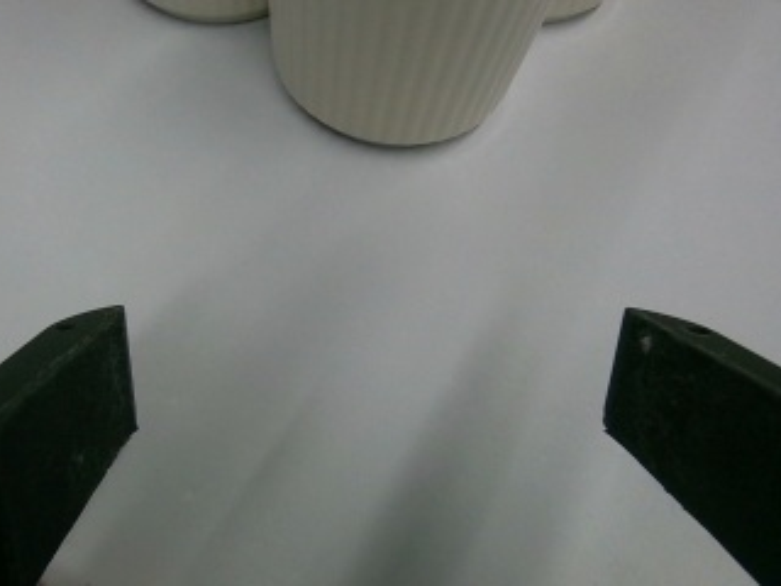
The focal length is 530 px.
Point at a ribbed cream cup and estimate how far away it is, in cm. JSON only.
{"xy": [396, 67], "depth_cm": 14.5}
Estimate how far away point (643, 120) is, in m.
0.19
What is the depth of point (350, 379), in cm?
14.6
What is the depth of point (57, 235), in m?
0.16
